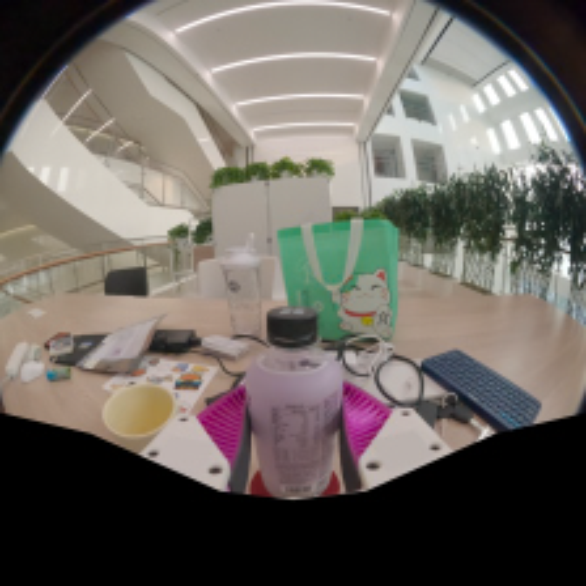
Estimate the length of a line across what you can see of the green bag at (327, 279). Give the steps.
True size ≈ 24.8 cm
Edge pixels: (283, 279), (396, 279)
Size in pixels = 396 - 283 = 113 px
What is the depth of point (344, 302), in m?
0.47
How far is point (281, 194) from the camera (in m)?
2.77
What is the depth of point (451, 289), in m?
2.42
